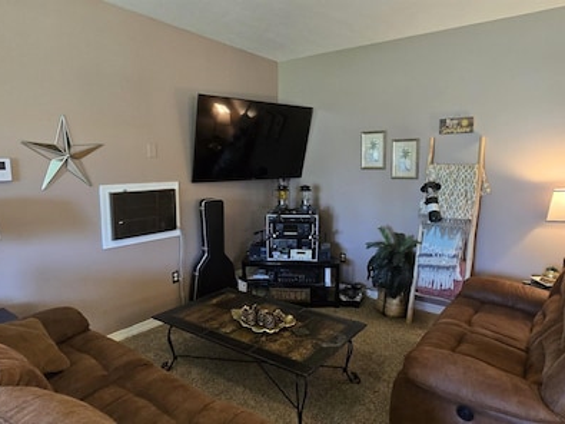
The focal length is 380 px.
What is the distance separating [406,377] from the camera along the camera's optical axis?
1.71m

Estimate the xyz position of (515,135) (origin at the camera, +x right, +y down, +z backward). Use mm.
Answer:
(1903, -623, -3074)

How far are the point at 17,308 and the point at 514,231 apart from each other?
374cm

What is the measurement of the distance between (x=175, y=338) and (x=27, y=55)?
7.29ft

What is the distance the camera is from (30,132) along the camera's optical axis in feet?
8.21

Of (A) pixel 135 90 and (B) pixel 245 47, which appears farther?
(B) pixel 245 47

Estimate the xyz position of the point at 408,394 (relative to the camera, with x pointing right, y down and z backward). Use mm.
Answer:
(575, 829, -1727)

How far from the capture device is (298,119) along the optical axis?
399cm

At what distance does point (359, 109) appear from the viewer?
385 cm

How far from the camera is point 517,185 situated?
3112 mm

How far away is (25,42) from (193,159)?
1.45 m

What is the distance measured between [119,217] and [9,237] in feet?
2.40

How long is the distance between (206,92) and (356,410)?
2893 millimetres

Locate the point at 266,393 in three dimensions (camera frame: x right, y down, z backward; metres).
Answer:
(-0.09, 1.12, -2.37)

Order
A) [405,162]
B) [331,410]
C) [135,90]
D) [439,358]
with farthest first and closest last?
1. [405,162]
2. [135,90]
3. [331,410]
4. [439,358]

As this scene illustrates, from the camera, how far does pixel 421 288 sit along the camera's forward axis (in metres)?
3.39

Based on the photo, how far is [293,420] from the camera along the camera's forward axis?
6.96ft

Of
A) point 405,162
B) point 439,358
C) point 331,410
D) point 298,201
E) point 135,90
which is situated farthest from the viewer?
point 298,201

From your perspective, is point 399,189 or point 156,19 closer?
point 156,19

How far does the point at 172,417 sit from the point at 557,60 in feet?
11.3

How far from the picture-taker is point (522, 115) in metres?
3.03

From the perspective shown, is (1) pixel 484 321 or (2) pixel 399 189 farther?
(2) pixel 399 189

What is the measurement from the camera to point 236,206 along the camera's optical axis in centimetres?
408
